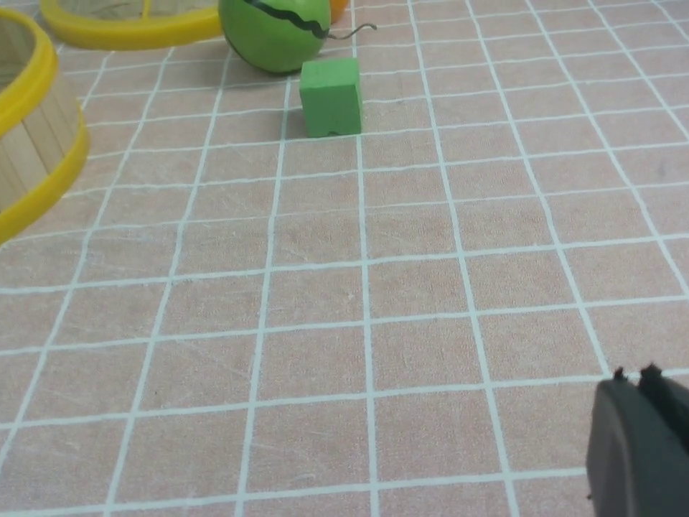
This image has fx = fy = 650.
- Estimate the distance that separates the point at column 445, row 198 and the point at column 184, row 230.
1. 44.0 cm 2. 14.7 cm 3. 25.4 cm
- 2
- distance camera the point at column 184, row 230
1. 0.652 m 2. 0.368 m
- 2
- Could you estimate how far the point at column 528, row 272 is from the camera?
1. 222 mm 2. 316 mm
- 2
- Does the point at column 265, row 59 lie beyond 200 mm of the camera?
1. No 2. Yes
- 2
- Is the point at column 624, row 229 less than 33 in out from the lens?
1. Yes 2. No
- 1
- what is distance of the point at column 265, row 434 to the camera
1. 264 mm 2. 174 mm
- 1
